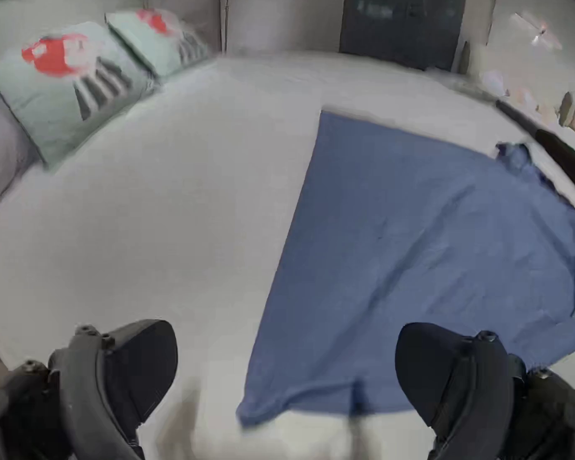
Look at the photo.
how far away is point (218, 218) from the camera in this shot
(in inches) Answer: About 9.9 in
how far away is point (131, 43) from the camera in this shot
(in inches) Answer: About 21.8 in
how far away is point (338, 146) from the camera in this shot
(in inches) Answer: About 13.6 in
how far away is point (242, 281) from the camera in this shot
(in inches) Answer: About 8.1 in
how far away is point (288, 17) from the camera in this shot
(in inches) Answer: About 73.2 in
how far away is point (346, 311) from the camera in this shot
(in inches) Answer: About 7.5 in
